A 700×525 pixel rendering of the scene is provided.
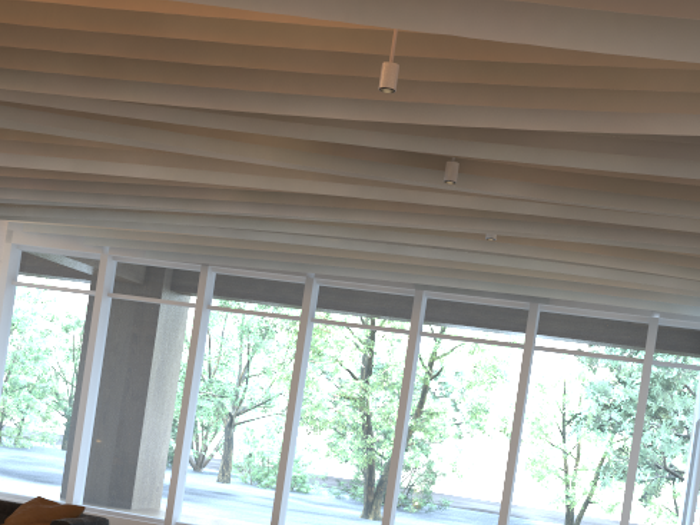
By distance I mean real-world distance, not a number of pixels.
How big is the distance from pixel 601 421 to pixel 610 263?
389 cm

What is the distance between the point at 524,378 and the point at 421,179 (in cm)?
647

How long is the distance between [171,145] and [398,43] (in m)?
2.46

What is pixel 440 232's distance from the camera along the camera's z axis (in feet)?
38.1

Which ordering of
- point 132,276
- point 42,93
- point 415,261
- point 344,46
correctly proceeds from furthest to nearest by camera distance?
point 132,276 > point 415,261 > point 42,93 > point 344,46

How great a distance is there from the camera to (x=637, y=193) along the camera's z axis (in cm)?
870

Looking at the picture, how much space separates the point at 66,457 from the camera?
16.3 meters

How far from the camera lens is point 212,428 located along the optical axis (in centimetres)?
1589

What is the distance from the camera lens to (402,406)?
15154 mm

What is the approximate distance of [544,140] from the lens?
7783mm

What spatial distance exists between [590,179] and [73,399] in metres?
9.54

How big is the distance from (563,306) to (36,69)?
28.2 ft

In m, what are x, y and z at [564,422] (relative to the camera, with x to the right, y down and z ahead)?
(2.53, 1.89, 14.90)

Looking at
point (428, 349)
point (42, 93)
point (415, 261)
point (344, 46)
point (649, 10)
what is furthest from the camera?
point (428, 349)

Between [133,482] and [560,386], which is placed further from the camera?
[133,482]

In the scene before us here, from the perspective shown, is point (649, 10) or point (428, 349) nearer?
point (649, 10)

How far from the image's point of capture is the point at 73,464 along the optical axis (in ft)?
52.5

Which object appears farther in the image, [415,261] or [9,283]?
[9,283]

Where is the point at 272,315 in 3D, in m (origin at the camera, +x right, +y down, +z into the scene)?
(-0.96, 0.66, 15.86)

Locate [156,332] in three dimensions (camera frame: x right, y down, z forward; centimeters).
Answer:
(-248, 90, 1626)

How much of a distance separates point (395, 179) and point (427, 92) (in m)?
1.93

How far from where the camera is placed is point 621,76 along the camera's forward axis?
6.68m

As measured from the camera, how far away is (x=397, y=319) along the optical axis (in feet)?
51.1
